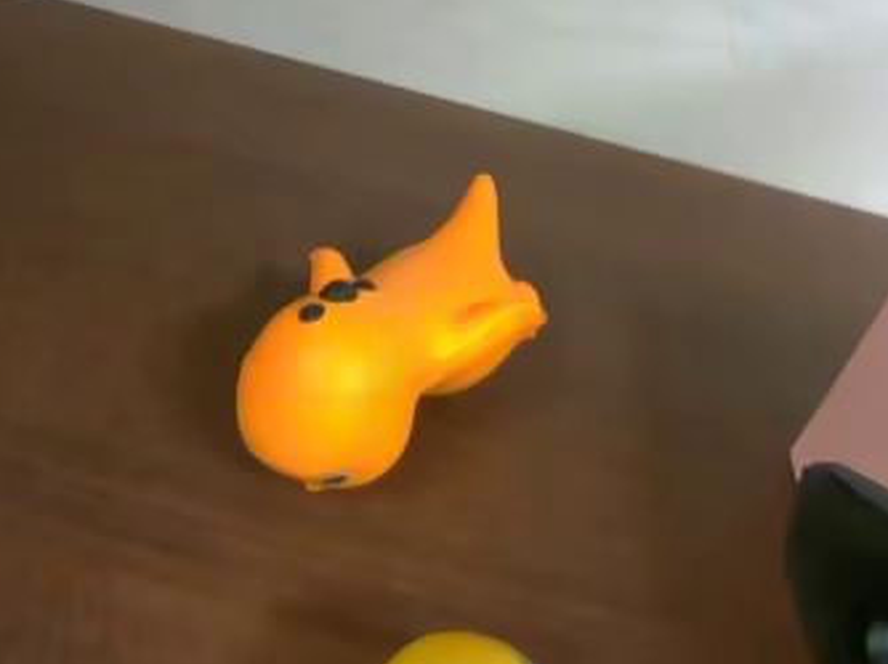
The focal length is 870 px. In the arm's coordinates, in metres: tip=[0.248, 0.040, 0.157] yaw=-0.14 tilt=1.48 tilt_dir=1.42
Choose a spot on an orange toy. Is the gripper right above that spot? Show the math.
Orange toy: pixel (397, 335)
Going straight down, the gripper lands: below the picture
Offset right in the picture: about 0.026 m
Offset up in the picture: about 0.168 m
Picture right, in the arm's axes = (cos(yaw), sin(yaw)) = (cos(-0.14), sin(-0.14)) = (0.990, -0.140)
Picture up, in the arm's axes = (-sin(yaw), cos(yaw)) = (0.140, 0.990)
Move = offset right * picture right + offset up * picture up = 0.026 * (0.990, -0.140) + 0.168 * (0.140, 0.990) = (0.049, 0.163) m
New position = tip + move = (0.248, 0.040) + (0.049, 0.163) = (0.297, 0.203) m
Length of the move = sqrt(0.049^2 + 0.163^2) = 0.170 m
Lined up (within 0.02 m)? 0.170 >= 0.02, so no
